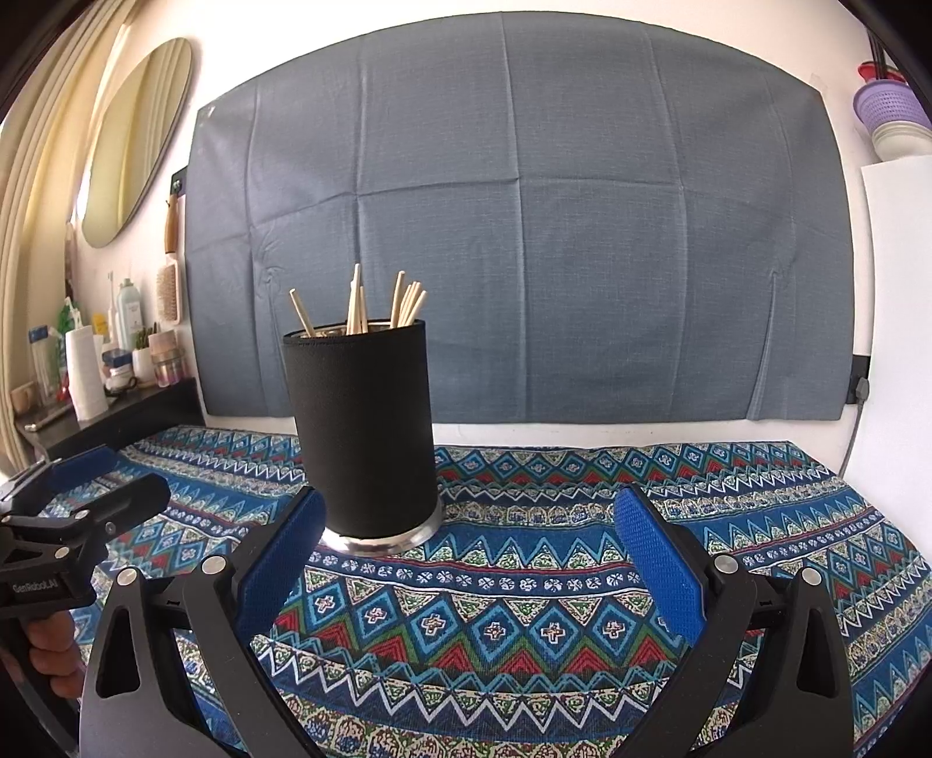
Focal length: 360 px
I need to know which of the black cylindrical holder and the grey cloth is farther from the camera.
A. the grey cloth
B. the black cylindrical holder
A.
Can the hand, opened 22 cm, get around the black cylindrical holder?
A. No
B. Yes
B.
